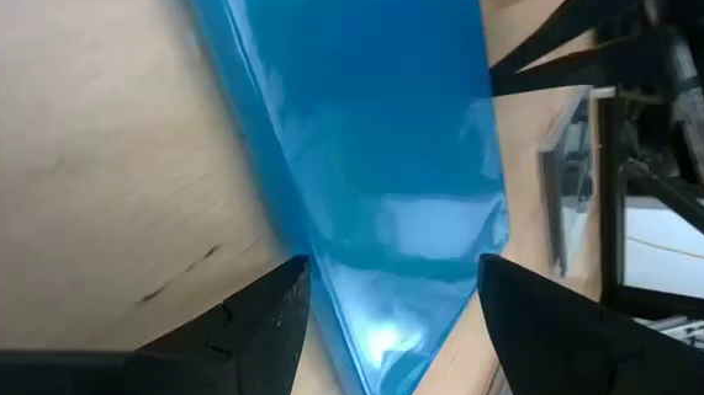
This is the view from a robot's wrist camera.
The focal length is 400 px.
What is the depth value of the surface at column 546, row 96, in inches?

12.3

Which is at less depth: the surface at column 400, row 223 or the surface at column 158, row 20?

surface at column 158, row 20

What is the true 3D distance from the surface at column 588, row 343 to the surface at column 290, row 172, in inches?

3.1

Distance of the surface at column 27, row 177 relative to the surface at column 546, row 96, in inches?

12.9

